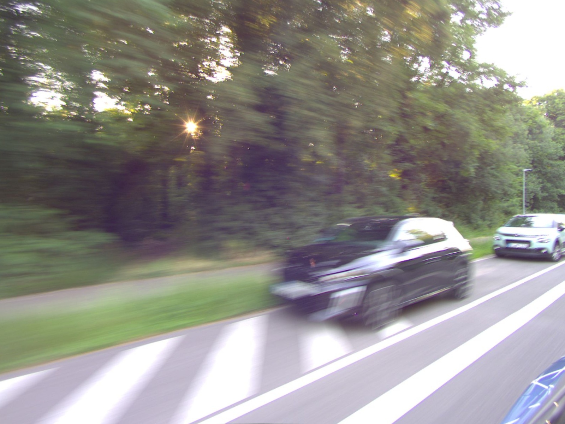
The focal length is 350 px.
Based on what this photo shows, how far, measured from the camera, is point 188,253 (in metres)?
11.1

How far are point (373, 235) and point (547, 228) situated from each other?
8.24m

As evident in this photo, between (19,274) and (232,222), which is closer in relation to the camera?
(19,274)

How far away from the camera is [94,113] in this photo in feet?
20.4

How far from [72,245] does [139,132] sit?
8.35 m

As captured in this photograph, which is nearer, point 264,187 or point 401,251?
point 401,251

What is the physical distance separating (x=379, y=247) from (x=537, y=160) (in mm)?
46150

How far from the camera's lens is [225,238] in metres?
11.1

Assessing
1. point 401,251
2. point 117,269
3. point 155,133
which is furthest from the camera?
point 155,133

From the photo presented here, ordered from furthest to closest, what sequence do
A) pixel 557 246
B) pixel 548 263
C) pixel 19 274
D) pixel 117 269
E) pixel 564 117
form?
pixel 564 117 > pixel 557 246 > pixel 548 263 > pixel 117 269 > pixel 19 274

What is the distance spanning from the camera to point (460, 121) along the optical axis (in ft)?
56.9

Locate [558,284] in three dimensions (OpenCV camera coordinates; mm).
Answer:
(5716, 1444, 7660)

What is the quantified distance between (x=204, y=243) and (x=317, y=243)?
6.26m

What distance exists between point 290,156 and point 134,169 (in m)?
9.11

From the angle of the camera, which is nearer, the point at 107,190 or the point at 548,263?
the point at 548,263

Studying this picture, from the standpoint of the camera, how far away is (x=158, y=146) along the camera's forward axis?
17109 mm

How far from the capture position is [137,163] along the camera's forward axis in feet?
54.5

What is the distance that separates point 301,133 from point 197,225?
511 cm

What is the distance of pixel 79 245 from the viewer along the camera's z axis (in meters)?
8.85

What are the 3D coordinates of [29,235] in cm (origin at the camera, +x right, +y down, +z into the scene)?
(-581, 51, 772)

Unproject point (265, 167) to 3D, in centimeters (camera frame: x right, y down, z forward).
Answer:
(-59, -141, 1157)

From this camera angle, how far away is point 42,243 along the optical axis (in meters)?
7.44

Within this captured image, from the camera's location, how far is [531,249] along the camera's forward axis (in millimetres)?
11527
